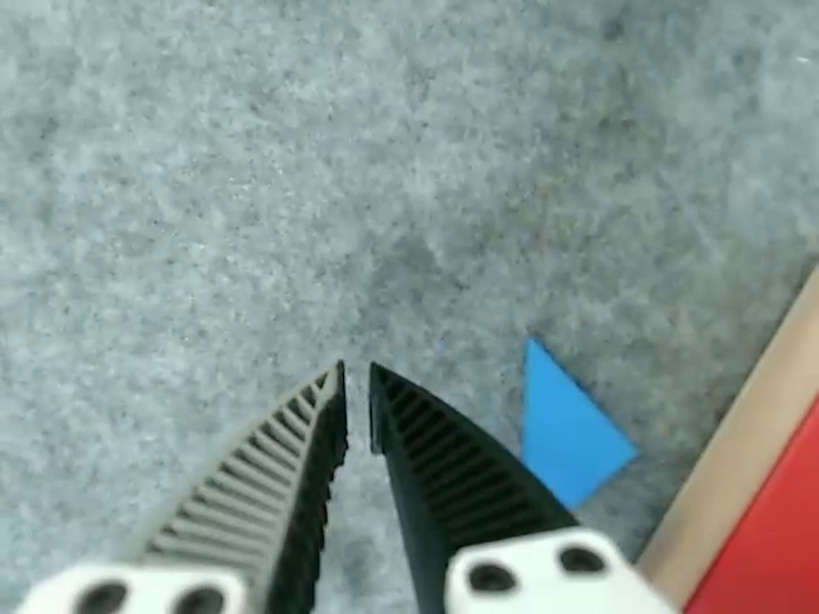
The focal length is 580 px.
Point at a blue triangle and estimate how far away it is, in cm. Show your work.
Location: (576, 448)
Endpoints: (522, 453), (585, 394)
Size in the image = sqrt((585 - 522)**2 + (453 - 394)**2) = 86 px
Real size ~ 2.0 cm
Depth = focal length * real size / size in the image = 580 * 2.0 / 86 = 13.5 cm
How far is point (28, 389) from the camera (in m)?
0.138
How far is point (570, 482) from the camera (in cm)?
13.6
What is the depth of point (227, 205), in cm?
13.3
